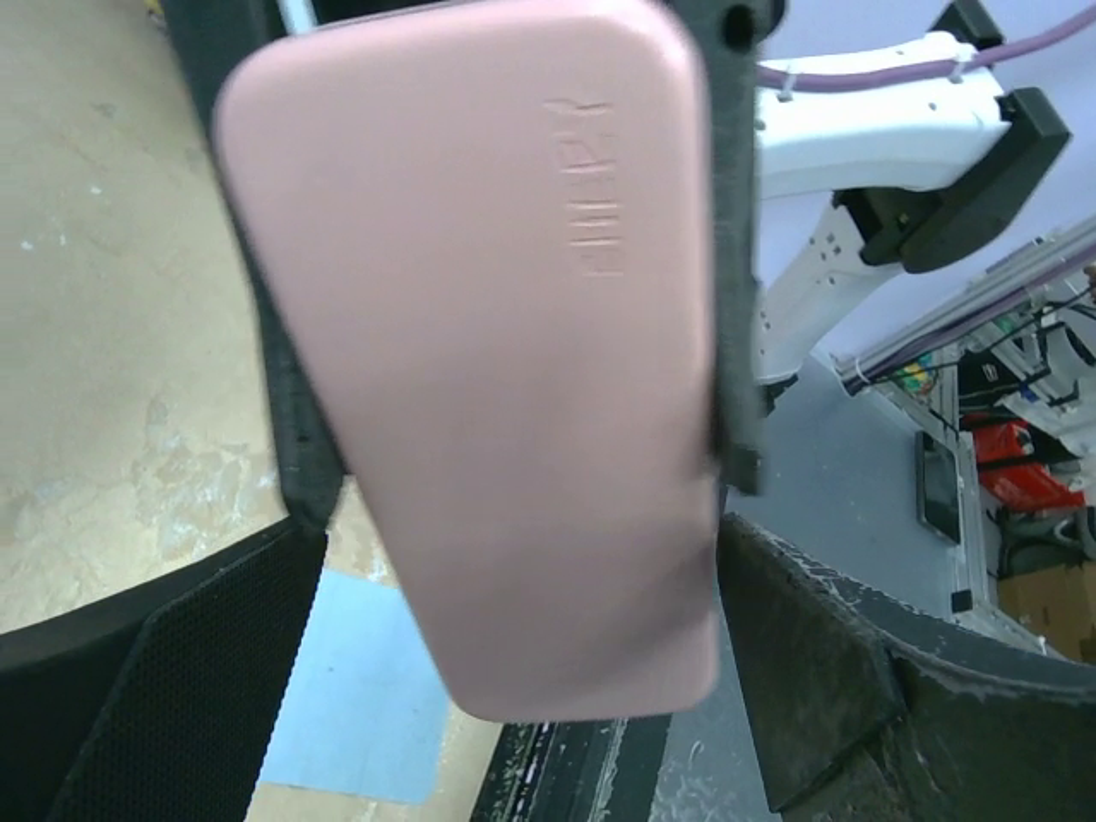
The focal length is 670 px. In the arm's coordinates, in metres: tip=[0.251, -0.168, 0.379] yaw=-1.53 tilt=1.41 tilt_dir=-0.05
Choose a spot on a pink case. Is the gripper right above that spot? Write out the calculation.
Pink case: at (470, 184)
Spot straight below the gripper: (519, 528)
Offset right in the picture ~ -0.041 m
Offset up in the picture ~ 0.019 m
Picture right, in the arm's axes = (cos(yaw), sin(yaw)) = (cos(-1.53), sin(-1.53)) = (0.041, -0.999)
Picture up, in the arm's axes = (-sin(yaw), cos(yaw)) = (0.999, 0.041)
Move = offset right * picture right + offset up * picture up = -0.041 * (0.041, -0.999) + 0.019 * (0.999, 0.041) = (0.017, 0.042) m
Target = tip + move = (0.251, -0.168) + (0.017, 0.042) = (0.268, -0.126) m
Length of the move = sqrt(0.017**2 + 0.042**2) = 0.045 m
Lined up (within 0.02 m)? 0.045 >= 0.02, so no
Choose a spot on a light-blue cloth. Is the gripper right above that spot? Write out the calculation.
Light-blue cloth: at (360, 728)
Spot straight below the gripper: (519, 528)
Offset right in the picture ~ 0.064 m (as if seen from straight overhead; perspective puts the point's pixel left of the landing spot)
Offset up in the picture ~ 0.001 m
Picture right, in the arm's axes = (cos(yaw), sin(yaw)) = (cos(-1.53), sin(-1.53)) = (0.041, -0.999)
Picture up, in the arm's axes = (-sin(yaw), cos(yaw)) = (0.999, 0.041)
Move = offset right * picture right + offset up * picture up = 0.064 * (0.041, -0.999) + 0.001 * (0.999, 0.041) = (0.004, -0.064) m
Target = tip + move = (0.251, -0.168) + (0.004, -0.064) = (0.255, -0.232) m
Length of the move = sqrt(0.004**2 + (-0.064)**2) = 0.064 m
Lined up (within 0.02 m)? 0.064 >= 0.02, so no
